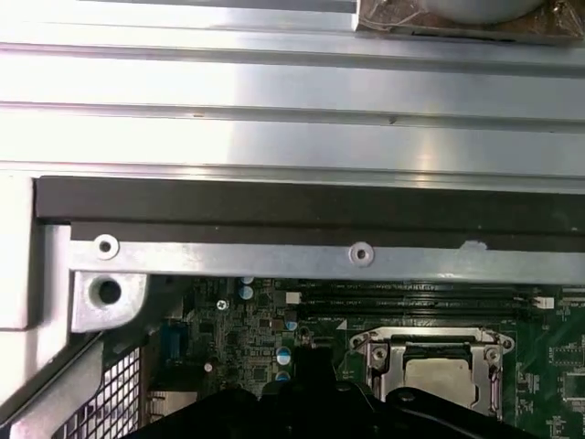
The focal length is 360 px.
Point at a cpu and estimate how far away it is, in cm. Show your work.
Pixel: (441, 377)
Endpoints: (406, 363), (475, 387)
Size in pixels = √((475 - 406)² + (387 - 363)²) = 73 px
Actual size ≈ 4.5 cm
Distance from the camera = focal length · actual size / size in pixels = 360 · 4.5 / 73 = 22.2 cm
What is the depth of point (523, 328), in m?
0.224
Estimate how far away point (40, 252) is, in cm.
7.1
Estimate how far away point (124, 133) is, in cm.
24.1
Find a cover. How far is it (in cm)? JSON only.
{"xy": [384, 351], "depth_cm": 21.4}
